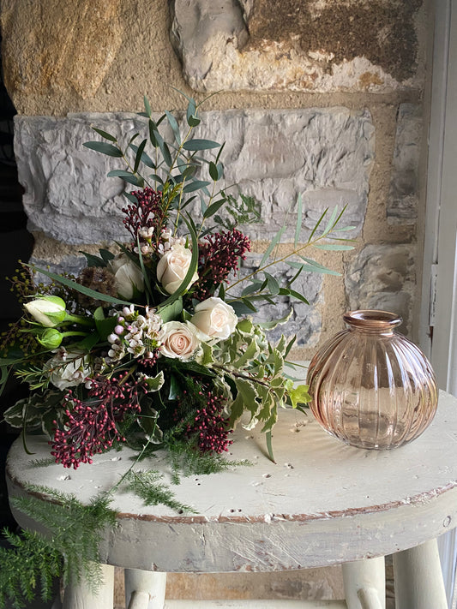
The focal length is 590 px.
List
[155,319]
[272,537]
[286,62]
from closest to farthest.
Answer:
[272,537] → [155,319] → [286,62]

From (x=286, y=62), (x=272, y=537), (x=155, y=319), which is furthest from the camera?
(x=286, y=62)

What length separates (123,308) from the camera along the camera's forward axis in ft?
2.20

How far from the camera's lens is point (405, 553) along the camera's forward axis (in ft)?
2.33

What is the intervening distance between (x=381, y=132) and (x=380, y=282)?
0.26 meters

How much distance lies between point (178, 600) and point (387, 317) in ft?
1.91

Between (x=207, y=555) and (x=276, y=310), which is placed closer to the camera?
(x=207, y=555)

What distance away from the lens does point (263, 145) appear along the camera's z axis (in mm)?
1001

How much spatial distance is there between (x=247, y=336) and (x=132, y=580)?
1.39ft

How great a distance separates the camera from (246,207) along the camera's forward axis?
102cm

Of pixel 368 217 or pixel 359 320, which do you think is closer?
pixel 359 320

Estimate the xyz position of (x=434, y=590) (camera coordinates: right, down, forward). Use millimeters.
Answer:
(243, 338, 700)

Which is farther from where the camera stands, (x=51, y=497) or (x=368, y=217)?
(x=368, y=217)

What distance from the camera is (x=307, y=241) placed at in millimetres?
1038

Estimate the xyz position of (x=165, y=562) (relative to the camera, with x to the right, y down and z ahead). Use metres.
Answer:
(-0.06, 0.24, 0.55)

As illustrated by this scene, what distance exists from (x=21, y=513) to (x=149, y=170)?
0.60 meters

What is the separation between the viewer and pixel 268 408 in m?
0.65

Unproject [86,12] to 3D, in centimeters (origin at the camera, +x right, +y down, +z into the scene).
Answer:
(-23, -47, 96)

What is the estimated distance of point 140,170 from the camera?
1.00 metres

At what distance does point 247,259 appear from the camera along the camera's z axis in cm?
104

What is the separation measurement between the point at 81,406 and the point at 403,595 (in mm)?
457

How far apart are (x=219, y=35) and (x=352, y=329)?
1.84 feet

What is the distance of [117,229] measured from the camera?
1032 millimetres
